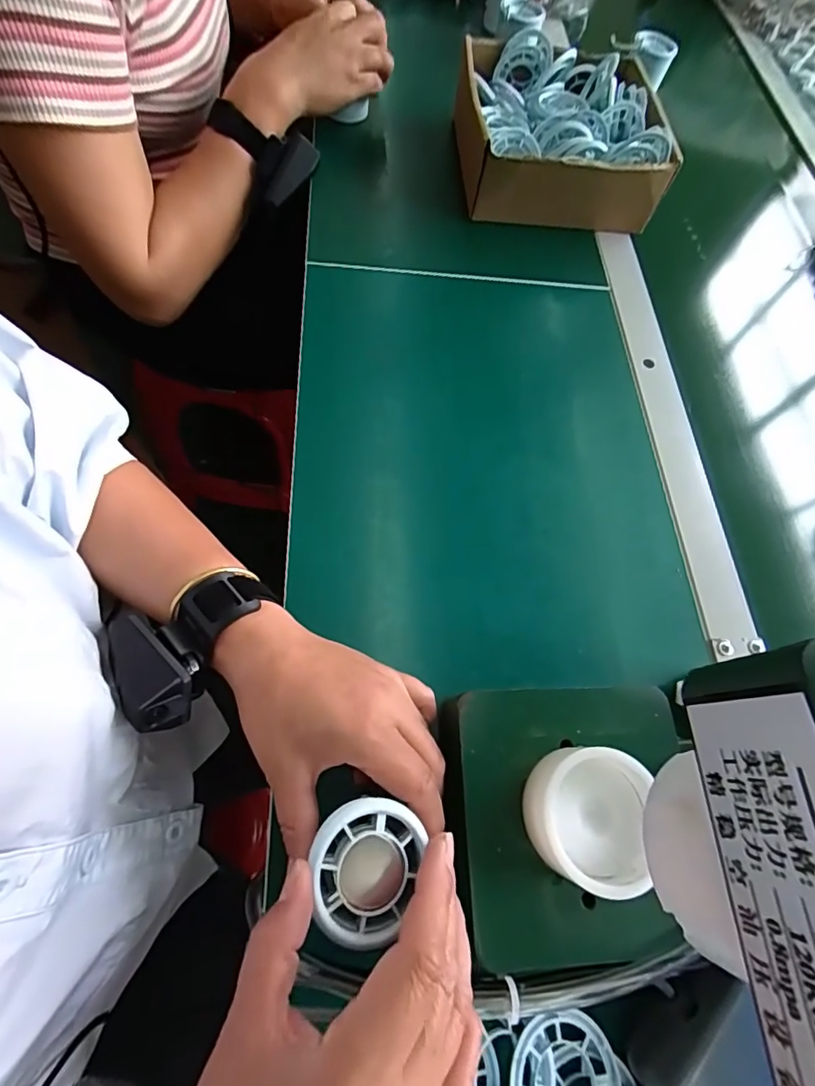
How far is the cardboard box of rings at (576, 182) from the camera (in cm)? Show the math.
Edges: (455, 144), (677, 144)
Real span ≈ 24.1 cm
Span in pixels = 677 - 455 = 222 px
Focal length ≈ 480 px
Depth = focal length · real span / span in pixels = 480 · 24.1 / 222 = 52.1 cm
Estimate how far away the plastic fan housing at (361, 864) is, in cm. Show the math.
Edges: (367, 796), (367, 951)
Real span ≈ 6.9 cm
Span in pixels = 951 - 796 = 155 px
Depth = focal length · real span / span in pixels = 480 · 6.9 / 155 = 21.4 cm
